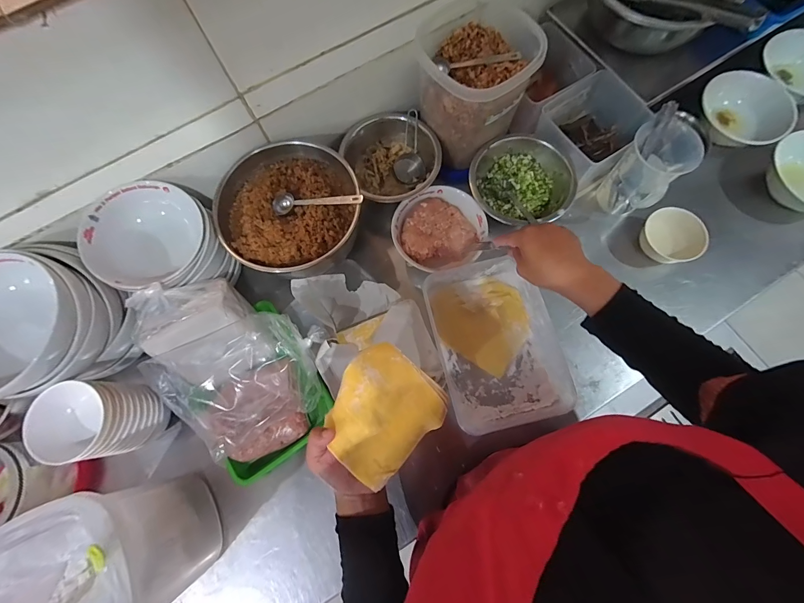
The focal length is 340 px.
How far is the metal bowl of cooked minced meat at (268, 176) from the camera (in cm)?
53.1
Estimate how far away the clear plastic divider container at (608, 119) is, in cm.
58.1
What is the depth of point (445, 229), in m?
0.542
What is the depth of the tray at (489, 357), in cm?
52.2
